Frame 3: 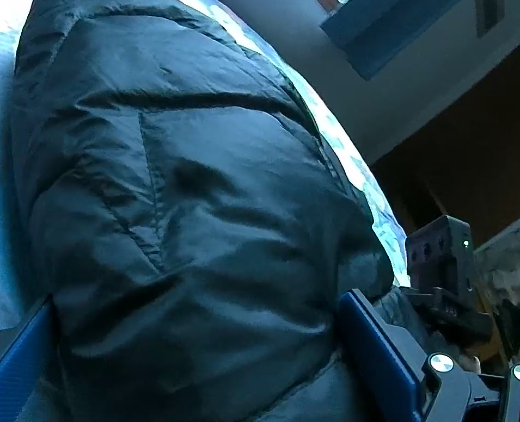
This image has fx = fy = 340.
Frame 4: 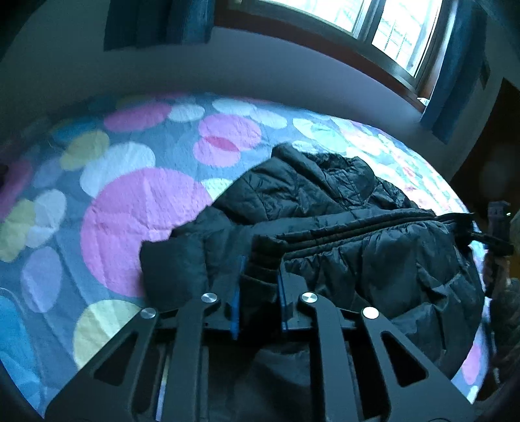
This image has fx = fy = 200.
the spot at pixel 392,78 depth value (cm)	60.7
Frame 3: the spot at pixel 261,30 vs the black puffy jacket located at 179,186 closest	black puffy jacket located at 179,186
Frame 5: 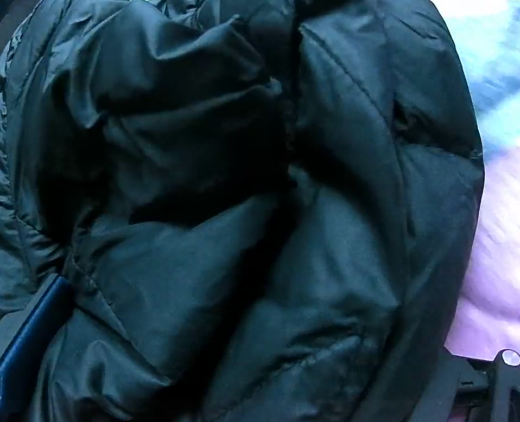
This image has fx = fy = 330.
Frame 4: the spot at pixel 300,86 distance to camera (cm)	57.4
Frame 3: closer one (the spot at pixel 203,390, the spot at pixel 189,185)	spot at pixel 203,390
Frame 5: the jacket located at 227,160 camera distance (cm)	7.9
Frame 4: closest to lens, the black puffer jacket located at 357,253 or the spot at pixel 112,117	black puffer jacket located at 357,253
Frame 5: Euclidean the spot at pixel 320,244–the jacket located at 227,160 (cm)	3.0
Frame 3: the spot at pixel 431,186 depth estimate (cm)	215.8
